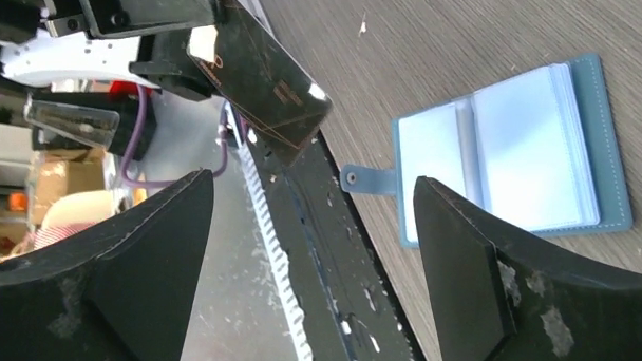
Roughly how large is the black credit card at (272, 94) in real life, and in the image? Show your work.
Actual size: about 7.4 cm
Opposite edges: (210, 27), (313, 138)
Apparent size = sqrt((313 - 210)^2 + (138 - 27)^2) = 151 px
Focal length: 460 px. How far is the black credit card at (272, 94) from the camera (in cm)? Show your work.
Depth = focal length * actual size / apparent size = 460 * 7.4 / 151 = 22.5 cm
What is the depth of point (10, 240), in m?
3.61
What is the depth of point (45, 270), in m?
0.07
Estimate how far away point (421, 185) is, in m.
0.13
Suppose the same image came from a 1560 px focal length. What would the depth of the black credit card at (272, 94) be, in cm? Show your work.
Depth = focal length * actual size / apparent size = 1560 * 7.4 / 151 = 76.5 cm
